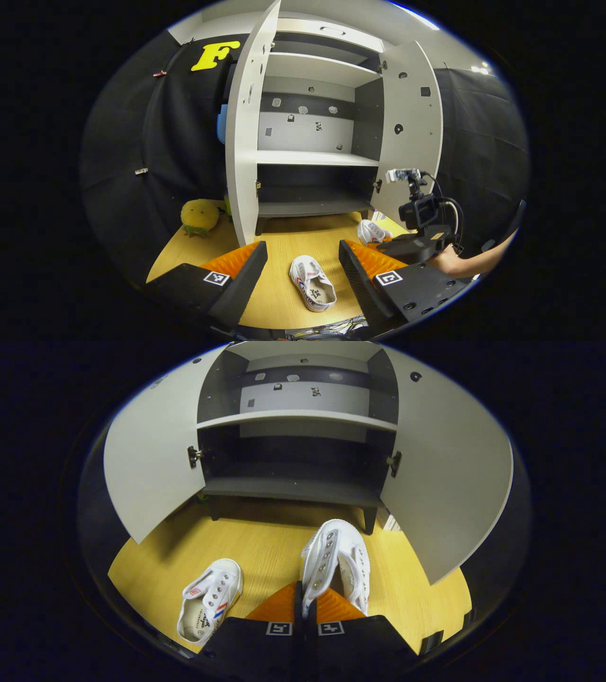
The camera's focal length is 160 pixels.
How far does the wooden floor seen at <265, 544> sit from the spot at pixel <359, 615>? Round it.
31 centimetres

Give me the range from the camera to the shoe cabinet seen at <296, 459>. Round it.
57 centimetres

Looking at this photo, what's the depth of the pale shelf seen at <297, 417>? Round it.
25 centimetres

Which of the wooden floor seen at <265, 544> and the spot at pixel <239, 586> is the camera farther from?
the wooden floor seen at <265, 544>

